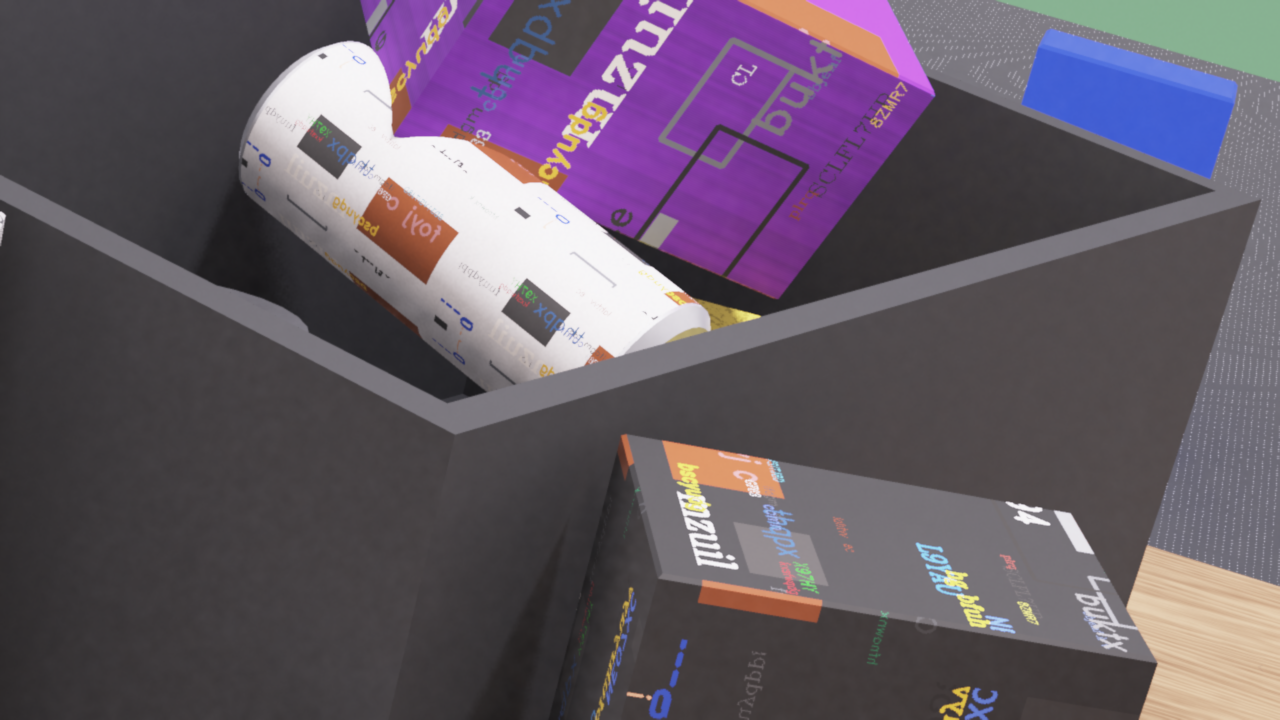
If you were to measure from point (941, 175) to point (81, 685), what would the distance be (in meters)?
0.38

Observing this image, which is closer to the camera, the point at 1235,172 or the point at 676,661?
the point at 676,661

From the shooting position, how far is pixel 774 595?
1.675 feet

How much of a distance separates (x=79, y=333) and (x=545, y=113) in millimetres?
215

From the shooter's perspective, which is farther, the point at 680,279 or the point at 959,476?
the point at 680,279

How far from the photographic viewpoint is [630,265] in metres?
0.74

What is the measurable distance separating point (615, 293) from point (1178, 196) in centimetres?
19.5

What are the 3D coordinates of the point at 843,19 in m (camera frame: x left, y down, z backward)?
(-0.056, -0.094, -0.787)

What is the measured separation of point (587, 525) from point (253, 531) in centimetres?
6.8

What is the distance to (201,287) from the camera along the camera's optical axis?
56.3 cm

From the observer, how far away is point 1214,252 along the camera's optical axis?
0.82 metres

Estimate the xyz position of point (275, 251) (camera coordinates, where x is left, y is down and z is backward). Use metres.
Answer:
(0.112, -0.033, -0.880)

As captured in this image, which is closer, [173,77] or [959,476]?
[959,476]

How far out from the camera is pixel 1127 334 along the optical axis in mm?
786

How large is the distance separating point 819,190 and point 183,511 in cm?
28.1

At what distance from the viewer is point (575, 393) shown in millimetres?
558

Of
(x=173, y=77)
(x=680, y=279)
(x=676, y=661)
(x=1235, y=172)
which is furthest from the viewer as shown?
(x=1235, y=172)

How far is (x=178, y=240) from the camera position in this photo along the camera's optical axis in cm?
84.0

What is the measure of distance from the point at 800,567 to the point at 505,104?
0.27 metres

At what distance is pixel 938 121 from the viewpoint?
876 millimetres

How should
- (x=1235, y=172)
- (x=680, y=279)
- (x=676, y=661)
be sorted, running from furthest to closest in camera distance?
(x=1235, y=172) → (x=680, y=279) → (x=676, y=661)

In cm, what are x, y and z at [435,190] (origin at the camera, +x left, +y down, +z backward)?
(5.4, -4.4, -75.0)

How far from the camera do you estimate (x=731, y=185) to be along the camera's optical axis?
2.592 feet
